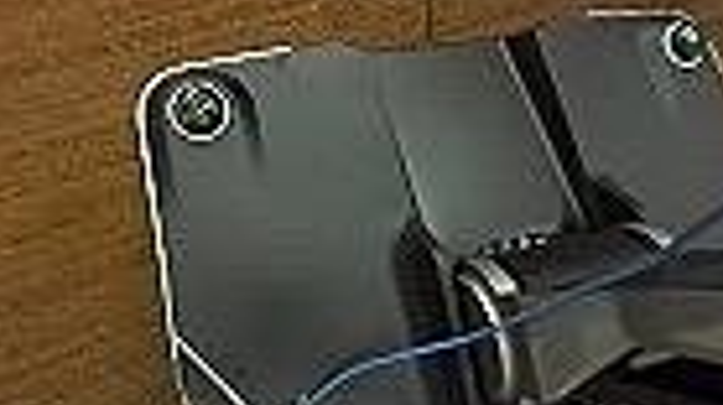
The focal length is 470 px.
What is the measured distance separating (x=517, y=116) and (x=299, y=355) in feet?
1.147

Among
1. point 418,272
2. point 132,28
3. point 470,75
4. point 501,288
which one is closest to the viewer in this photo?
point 501,288

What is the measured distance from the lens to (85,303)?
654 millimetres

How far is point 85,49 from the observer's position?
65.9 centimetres

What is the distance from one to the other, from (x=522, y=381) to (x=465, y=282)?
8.1 cm

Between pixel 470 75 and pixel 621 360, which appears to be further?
pixel 470 75

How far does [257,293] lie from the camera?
1.327 feet

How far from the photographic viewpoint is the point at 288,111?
45.4 cm

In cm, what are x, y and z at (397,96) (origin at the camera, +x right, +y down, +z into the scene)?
(4.0, -11.6, 51.5)

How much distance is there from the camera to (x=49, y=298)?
64.9 centimetres

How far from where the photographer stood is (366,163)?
451mm

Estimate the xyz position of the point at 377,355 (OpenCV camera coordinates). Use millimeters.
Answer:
(13, 131, 398)

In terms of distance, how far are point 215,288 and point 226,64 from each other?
21.0cm

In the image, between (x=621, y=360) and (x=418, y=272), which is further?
(x=418, y=272)

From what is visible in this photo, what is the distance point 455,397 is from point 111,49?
2.102 ft

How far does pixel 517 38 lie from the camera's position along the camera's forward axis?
1.810 ft

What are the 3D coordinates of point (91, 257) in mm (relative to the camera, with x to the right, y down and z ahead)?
(-379, 77, 668)

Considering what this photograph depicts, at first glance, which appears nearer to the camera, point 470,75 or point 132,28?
point 470,75

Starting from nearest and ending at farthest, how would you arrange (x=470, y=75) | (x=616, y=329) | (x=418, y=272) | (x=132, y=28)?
1. (x=616, y=329)
2. (x=418, y=272)
3. (x=470, y=75)
4. (x=132, y=28)

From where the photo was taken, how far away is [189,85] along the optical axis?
427 millimetres

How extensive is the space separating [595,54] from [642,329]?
1.252ft

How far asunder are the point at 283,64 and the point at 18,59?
1.371 ft

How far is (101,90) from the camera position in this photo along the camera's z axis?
663 millimetres
